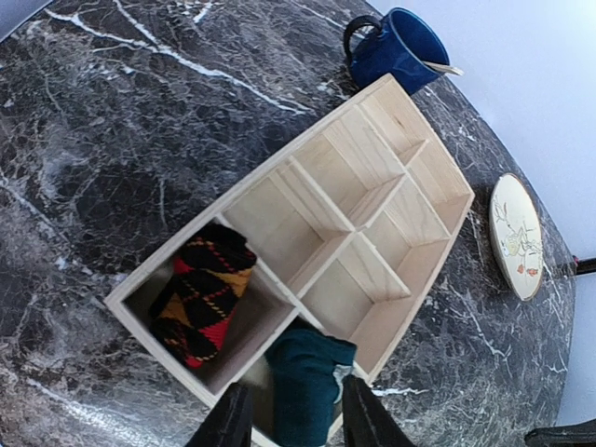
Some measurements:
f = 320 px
[request] Would the dark blue mug survive a crop that discards everything to the right of the gripper?
[reply] no
[request] Relative to the dark blue mug, is steering to the left a move toward or away from it?
[reply] away from
